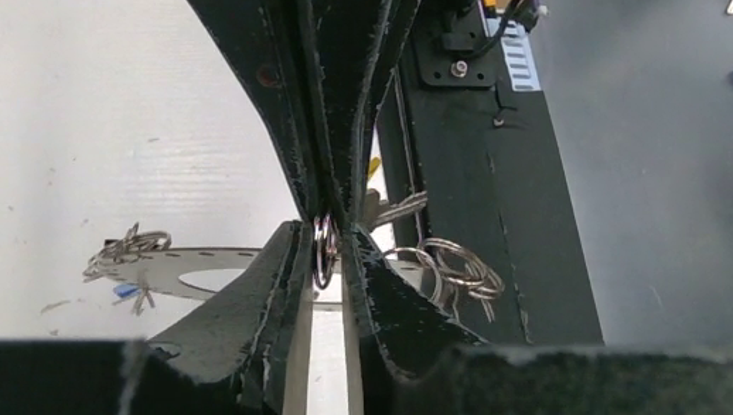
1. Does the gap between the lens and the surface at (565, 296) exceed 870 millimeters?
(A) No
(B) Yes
A
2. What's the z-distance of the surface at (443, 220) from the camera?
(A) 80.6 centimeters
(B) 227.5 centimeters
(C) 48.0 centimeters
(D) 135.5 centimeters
C
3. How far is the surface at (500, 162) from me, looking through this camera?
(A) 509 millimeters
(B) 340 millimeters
A
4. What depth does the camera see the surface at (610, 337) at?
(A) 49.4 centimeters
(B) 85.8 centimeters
A
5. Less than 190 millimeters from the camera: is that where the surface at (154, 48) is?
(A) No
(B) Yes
A
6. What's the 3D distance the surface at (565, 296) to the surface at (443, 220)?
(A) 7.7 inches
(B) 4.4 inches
B
